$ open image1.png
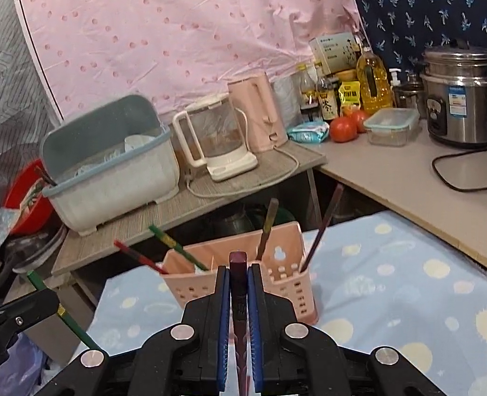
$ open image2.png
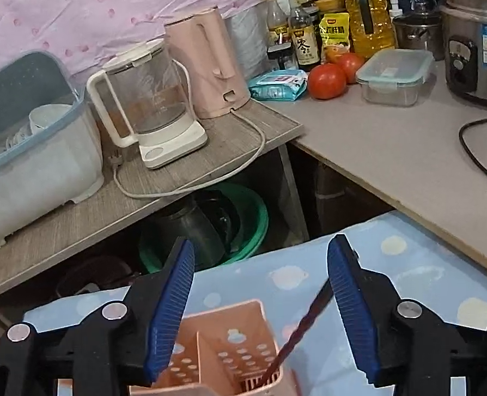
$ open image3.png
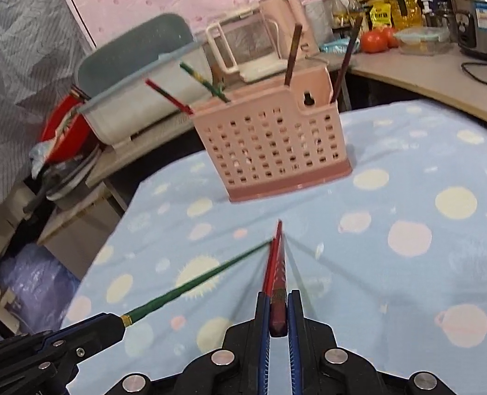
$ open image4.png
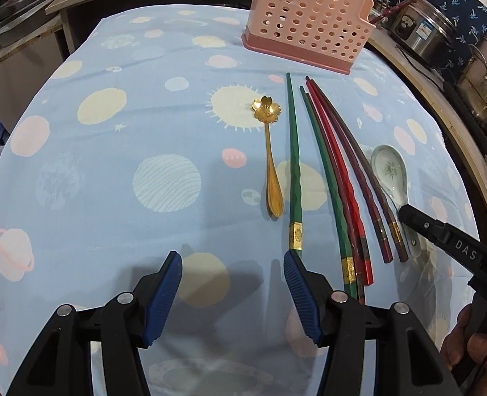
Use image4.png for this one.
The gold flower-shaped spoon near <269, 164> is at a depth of 17.7 cm.
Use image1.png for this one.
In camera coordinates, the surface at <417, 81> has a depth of 85.3 cm.
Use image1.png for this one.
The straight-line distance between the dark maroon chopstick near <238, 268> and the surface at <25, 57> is 108.5 cm.
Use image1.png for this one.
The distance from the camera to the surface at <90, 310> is 76.8 cm.
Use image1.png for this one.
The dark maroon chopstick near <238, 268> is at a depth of 11.6 cm.
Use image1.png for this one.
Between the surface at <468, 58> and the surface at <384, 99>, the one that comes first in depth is the surface at <468, 58>.
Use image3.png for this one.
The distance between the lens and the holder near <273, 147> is 37.1 cm.
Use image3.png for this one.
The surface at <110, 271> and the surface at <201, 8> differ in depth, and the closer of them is the surface at <110, 271>.
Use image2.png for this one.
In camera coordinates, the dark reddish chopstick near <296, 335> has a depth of 21.1 cm.
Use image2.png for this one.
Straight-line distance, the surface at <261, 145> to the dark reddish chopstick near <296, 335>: 42.2 cm.
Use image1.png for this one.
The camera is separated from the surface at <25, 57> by 70.8 cm.
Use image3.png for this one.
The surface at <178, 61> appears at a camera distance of 70.6 cm.
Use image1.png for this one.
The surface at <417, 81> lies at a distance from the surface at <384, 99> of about 17.1 cm.
